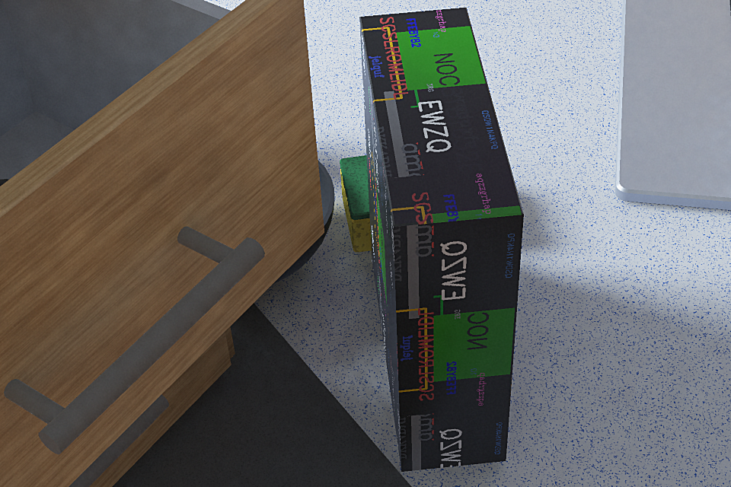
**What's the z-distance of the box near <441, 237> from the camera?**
0.577 meters

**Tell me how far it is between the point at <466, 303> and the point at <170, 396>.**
0.203 meters

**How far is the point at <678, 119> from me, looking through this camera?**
0.915 meters

